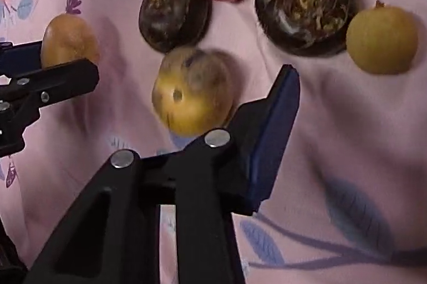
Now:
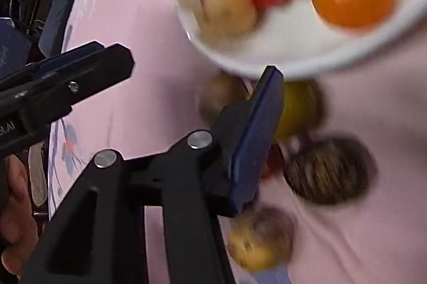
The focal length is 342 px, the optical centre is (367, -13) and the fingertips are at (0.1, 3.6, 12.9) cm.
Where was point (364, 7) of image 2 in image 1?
out of view
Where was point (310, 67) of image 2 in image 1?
out of view
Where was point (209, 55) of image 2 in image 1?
out of view
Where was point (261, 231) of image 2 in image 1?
[196, 73]
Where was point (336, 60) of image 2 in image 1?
out of view
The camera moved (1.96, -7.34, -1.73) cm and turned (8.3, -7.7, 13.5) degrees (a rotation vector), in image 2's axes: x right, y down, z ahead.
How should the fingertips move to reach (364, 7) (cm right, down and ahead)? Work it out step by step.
Match in image 1: out of view, so can't triangulate
Depth ~ 16.7 cm
Right of the camera = (x - centre x) * depth / focal length = (364 - 367) * 16.7 / 342 = -0.1 cm
Down from the camera = (y - centre y) * depth / focal length = (7 - (-13)) * 16.7 / 342 = 1.0 cm
Offset = (right, down, depth) - fingertips = (-0.1, 1.0, 16.7) - (0.1, 3.6, 12.9) = (-0.2, -2.6, 3.8) cm
If I closed now, would that point be between the fingertips? no
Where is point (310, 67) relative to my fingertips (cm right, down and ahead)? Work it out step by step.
Match in image 1: out of view, so can't triangulate
Depth ~ 16.3 cm
Right of the camera = (x - centre x) * depth / focal length = (310 - 367) * 16.3 / 342 = -2.7 cm
Down from the camera = (y - centre y) * depth / focal length = (67 - (-13)) * 16.3 / 342 = 3.8 cm
Offset = (right, down, depth) - fingertips = (-2.7, 3.8, 16.3) - (0.1, 3.6, 12.9) = (-2.8, 0.2, 3.4) cm
If I closed now, would that point be between the fingertips? no
